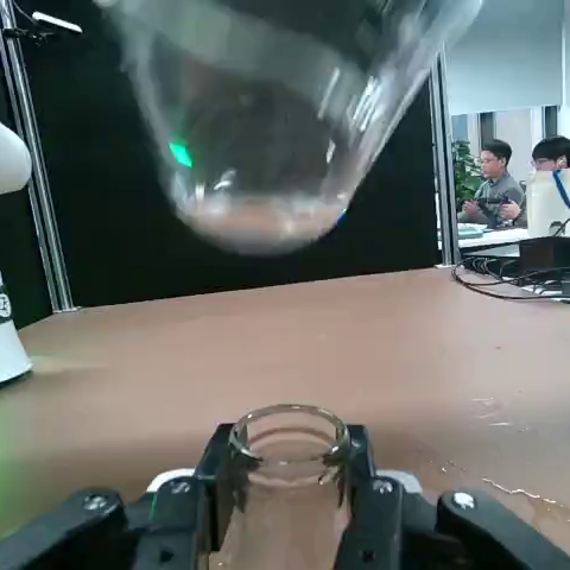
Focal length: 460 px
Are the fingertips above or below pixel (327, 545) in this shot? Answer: Above.
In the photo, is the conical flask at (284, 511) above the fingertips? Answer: No.
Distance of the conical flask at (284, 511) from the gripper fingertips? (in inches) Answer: About 1.3 inches.
